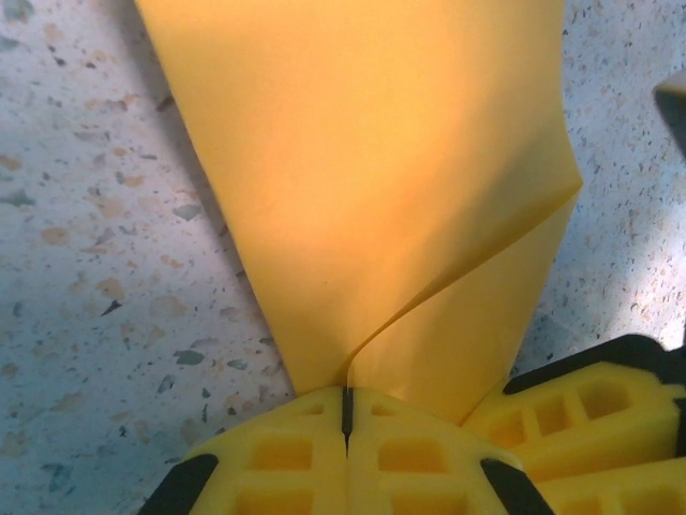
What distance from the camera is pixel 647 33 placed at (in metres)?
0.131

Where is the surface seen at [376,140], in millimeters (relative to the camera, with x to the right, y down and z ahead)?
(7, -24, 86)

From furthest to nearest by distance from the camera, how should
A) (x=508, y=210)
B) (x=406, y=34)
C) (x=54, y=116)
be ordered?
(x=508, y=210) → (x=406, y=34) → (x=54, y=116)

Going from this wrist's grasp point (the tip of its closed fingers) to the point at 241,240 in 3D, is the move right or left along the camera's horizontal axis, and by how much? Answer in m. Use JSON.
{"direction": "left", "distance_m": 0.020}

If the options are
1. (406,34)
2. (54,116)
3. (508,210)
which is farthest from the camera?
(508,210)

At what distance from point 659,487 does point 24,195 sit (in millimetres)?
115

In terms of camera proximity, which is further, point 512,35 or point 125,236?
point 512,35

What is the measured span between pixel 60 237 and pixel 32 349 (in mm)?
18

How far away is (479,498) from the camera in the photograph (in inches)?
2.10

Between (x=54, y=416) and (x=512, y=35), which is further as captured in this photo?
(x=512, y=35)

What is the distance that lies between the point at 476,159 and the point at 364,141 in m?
0.033

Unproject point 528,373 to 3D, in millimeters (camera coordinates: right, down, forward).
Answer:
(50, 32, 112)

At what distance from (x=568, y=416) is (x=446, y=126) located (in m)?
0.073

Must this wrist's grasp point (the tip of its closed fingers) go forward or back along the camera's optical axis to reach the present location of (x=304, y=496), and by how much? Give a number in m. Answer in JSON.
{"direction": "back", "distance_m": 0.037}

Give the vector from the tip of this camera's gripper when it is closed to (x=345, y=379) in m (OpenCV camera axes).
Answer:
(-0.001, -0.007, 0.001)

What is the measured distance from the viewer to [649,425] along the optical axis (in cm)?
8.4

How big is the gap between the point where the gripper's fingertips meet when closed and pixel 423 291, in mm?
33

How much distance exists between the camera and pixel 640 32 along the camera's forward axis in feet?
0.423

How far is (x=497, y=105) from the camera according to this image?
10.1 centimetres

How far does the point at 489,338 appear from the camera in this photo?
11.3cm

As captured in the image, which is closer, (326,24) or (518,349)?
(326,24)

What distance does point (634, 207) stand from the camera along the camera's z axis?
5.69 inches

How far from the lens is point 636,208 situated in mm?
146

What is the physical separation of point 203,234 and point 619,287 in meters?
0.146

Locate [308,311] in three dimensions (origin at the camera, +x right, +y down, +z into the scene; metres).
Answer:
(-0.007, 0.011, 0.086)

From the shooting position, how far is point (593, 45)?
0.389 feet

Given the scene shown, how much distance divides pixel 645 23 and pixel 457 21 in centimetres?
8.3
